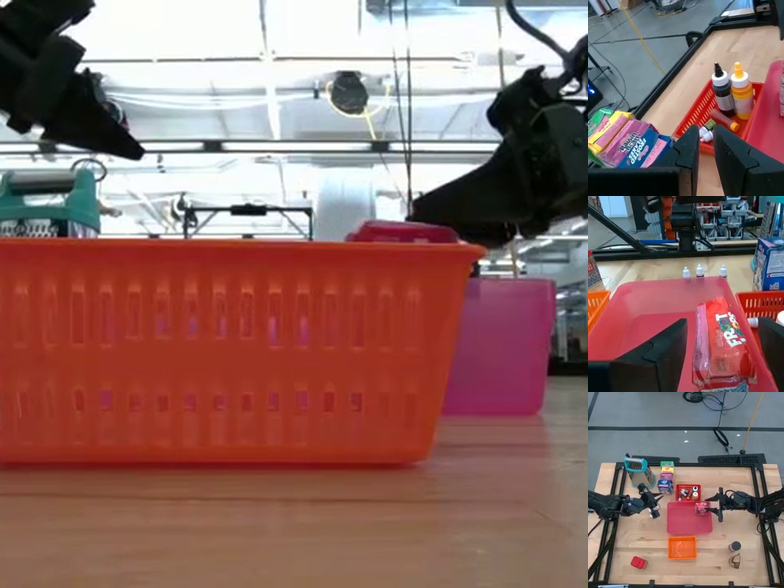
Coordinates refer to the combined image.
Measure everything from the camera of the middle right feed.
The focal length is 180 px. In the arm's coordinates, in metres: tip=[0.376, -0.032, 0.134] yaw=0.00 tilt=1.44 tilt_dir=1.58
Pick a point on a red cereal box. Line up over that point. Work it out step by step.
Red cereal box: pixel (724, 340)
Where the gripper would land: (722, 336)
Error right in the picture ≈ 0.001 m
Error up in the picture ≈ -0.003 m
Picture right, in the arm's axes = (cos(yaw), sin(yaw)) = (cos(0.00), sin(0.00)) = (1.000, 0.000)
Picture up, in the arm's axes = (-sin(yaw), cos(yaw)) = (0.000, 1.000)
Move = error right * picture right + error up * picture up = 0.001 * (1.000, 0.000) + (-0.003) * (0.000, 1.000) = (0.001, -0.003) m
Goal = tip + move = (0.376, -0.032) + (0.001, -0.003) = (0.377, -0.035) m
Distance to move = sqrt(0.001^2 + (-0.003)^2) = 0.003 m
Already lined up (within 0.02 m)? 0.003 < 0.02, so yes
